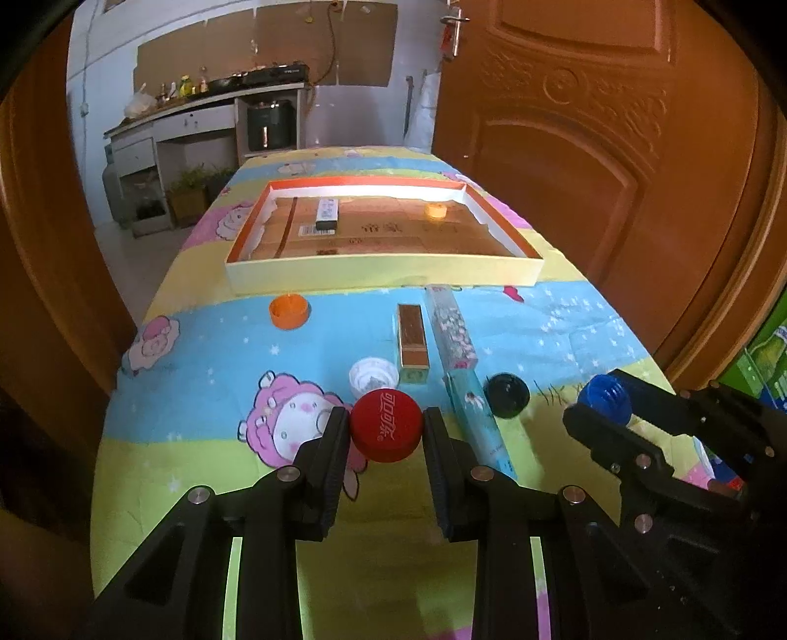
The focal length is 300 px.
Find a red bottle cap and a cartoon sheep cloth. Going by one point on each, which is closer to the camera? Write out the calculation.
Red bottle cap: pixel (386, 421), depth ≈ 11.5 cm
Cartoon sheep cloth: pixel (290, 412), depth ≈ 17.6 cm
Depths: 11.5 < 17.6
Answer: red bottle cap
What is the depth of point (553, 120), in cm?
46.5
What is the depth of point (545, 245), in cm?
37.6
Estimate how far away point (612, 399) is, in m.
0.115
